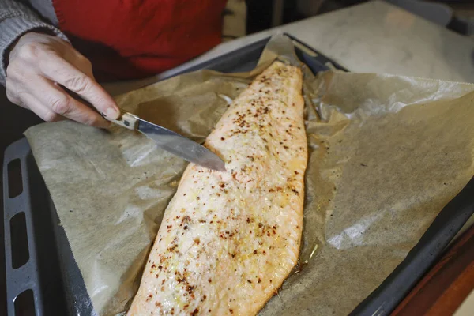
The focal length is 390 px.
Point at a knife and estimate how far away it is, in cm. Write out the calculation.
Location: (172, 142)
Edges: (107, 118), (224, 167)
Apparent size = √((224 - 107)² + (167 - 118)²) = 127 px
Actual size ≈ 14.0 cm
Distance from the camera = focal length × actual size / apparent size = 390 × 14.0 / 127 = 43.0 cm
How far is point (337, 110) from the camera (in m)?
0.526
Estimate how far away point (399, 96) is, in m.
0.485
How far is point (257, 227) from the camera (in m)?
0.405
